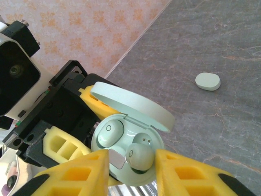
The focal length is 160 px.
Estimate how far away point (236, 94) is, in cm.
37.0
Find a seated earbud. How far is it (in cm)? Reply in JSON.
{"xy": [109, 132], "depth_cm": 11.2}
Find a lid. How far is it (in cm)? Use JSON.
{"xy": [134, 106], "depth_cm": 8.4}
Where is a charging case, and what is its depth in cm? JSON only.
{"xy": [123, 142], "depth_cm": 11.0}
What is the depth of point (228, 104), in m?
0.370
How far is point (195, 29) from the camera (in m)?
0.532
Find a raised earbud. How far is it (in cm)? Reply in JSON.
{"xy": [140, 156], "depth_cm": 9.1}
